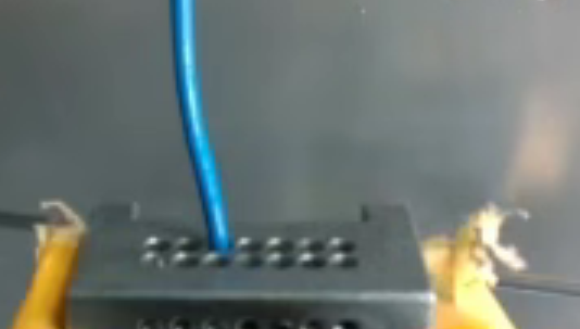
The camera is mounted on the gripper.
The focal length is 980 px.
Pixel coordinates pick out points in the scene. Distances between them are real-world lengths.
The segment joining point (x=89, y=112) and point (x=219, y=131) has a length of 3.7 cm.
Point (x=219, y=317) sits 11.0 cm from the camera.
Point (x=219, y=131) lies at roughly 25.3 cm from the camera.
Point (x=311, y=115) appears at a camera distance of 24.5 cm.
Measured from the camera, point (x=89, y=112) is 26.2 cm away.
From where the picture was taken, point (x=509, y=135) is about 23.3 cm away.
The camera is separated from point (x=213, y=24) by 24.8 cm.
